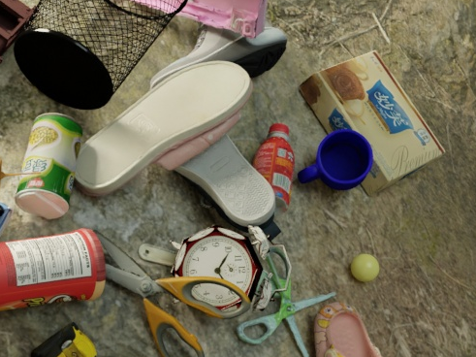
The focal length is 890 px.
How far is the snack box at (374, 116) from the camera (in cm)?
142.1
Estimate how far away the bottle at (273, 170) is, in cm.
128.3
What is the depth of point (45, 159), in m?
1.091
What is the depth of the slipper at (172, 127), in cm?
118.6
